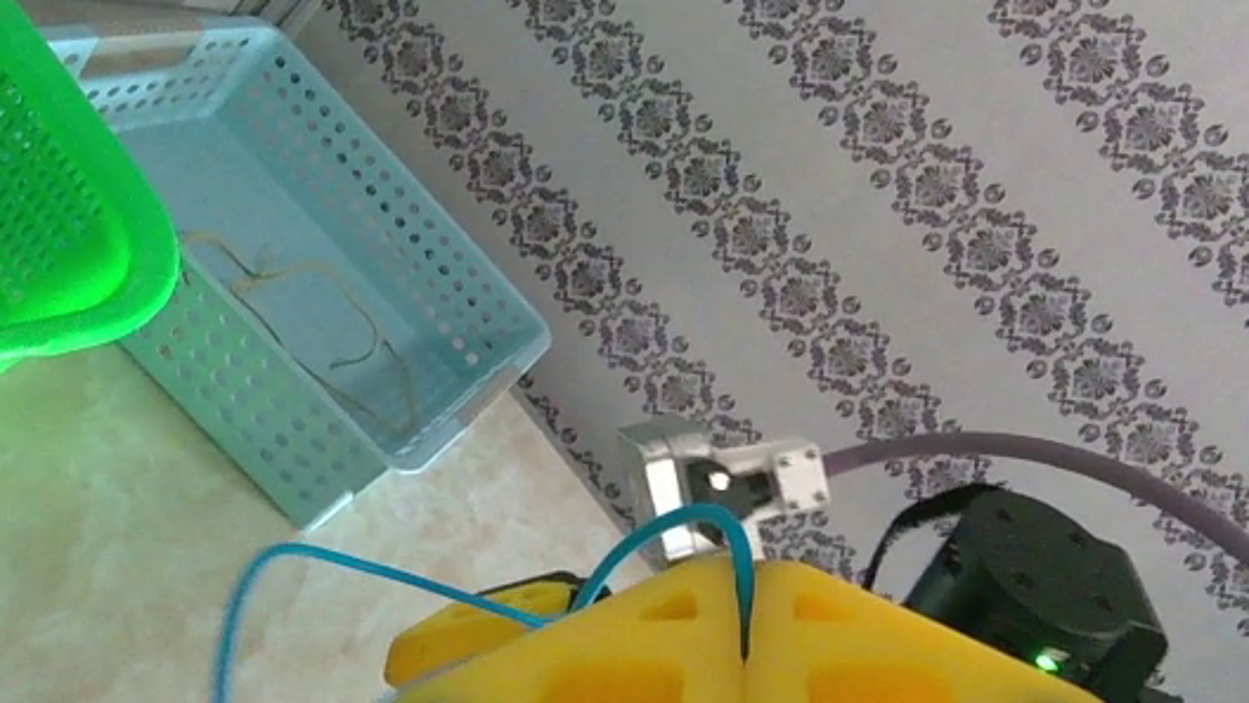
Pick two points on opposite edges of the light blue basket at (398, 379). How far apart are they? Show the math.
Actual span ≈ 29.3 cm
Opposite edges: (58, 32), (440, 449)
Span in the image = √((440 - 58)² + (449 - 32)²) = 566 px
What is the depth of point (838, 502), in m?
0.739
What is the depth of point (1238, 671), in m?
0.673
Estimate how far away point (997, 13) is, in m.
0.638
